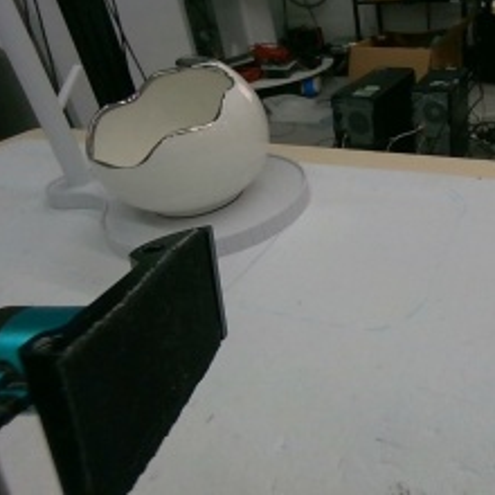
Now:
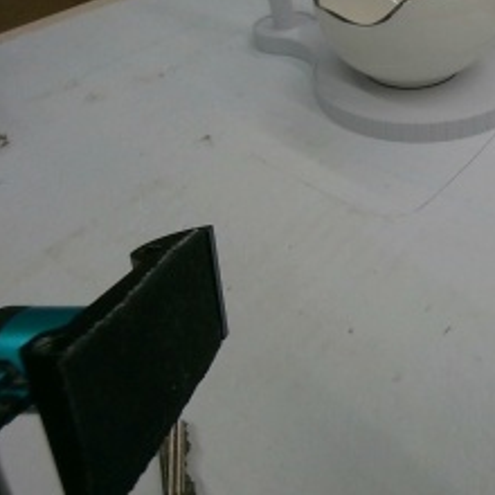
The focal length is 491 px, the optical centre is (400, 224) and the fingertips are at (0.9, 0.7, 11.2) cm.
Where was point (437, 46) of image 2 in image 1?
[206, 175]
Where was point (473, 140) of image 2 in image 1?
[253, 249]
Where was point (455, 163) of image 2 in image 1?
[234, 271]
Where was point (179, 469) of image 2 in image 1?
out of view
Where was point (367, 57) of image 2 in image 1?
[146, 195]
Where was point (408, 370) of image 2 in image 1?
[167, 465]
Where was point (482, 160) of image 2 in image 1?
[259, 264]
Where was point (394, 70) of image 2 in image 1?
[178, 203]
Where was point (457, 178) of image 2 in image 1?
[236, 284]
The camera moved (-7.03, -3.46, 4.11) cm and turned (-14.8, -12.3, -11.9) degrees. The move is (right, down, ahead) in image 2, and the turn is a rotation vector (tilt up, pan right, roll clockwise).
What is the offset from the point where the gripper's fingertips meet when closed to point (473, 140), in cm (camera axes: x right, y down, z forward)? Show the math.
Same point in image 1: (253, 249)
Lens distortion: small
With the camera's turn undone = (253, 249) rotated by (14.8, 12.3, 11.9) degrees = (371, 103)
Parallax in x = 371 − 473 = -102 px
Pixels from centre = 371 − 400 = -29 px
Depth = (focal length × move right − pixels from centre × move ahead) ÷ parallax = (491 × (-7.03) − (-29) × 4.11) ÷ (-102) = (-3451.73 − (-119.19)) ÷ (-102) = -3332.54 ÷ (-102) = 32.7 cm
Right of the camera = (x − centre x) × depth ÷ focal length = (473 − 400) × 32.7 ÷ 491 = 4.9 cm
Down from the camera = (y − centre y) × depth ÷ focal length = (140 − 224) × 32.7 ÷ 491 = -5.6 cm
Offset = (right, down, depth) − fingertips = (4.9, -5.6, 32.7) − (0.9, 0.7, 11.2) = (4.0, -6.3, 21.5) cm
Is that point where the fingertips would close? no
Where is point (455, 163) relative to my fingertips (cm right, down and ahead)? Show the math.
Same point in image 1: (234, 271)
Lens distortion: small
With the camera's turn undone = (234, 271) rotated by (14.8, 12.3, 11.9) degrees = (350, 121)
Parallax in x = 350 − 455 = -105 px
Pixels from centre = 350 − 400 = -50 px
Depth = (focal length × move right − pixels from centre × move ahead) ÷ parallax = (491 × (-7.03) − (-50) × 4.11) ÷ (-105) = (-3451.73 − (-205.5)) ÷ (-105) = -3246.23 ÷ (-105) = 30.9 cm
Right of the camera = (x − centre x) × depth ÷ focal length = (455 − 400) × 30.9 ÷ 491 = 3.5 cm
Down from the camera = (y − centre y) × depth ÷ focal length = (163 − 224) × 30.9 ÷ 491 = -3.8 cm
Offset = (right, down, depth) − fingertips = (3.5, -3.8, 30.9) − (0.9, 0.7, 11.2) = (2.6, -4.5, 19.7) cm
Is that point where the fingertips would close? no
